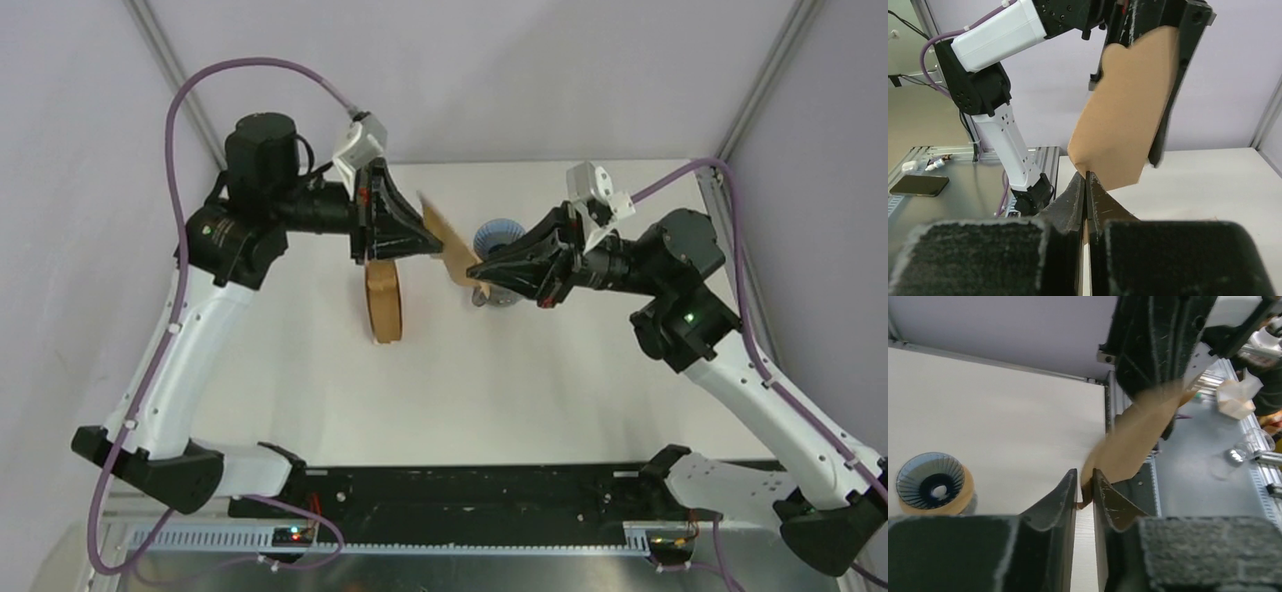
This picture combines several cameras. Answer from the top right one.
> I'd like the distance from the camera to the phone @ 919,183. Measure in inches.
30 in
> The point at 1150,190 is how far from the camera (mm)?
725 mm
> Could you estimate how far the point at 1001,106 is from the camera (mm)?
449 mm
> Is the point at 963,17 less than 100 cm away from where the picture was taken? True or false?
true
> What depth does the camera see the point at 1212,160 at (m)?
0.82 m
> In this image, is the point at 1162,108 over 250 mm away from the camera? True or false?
false
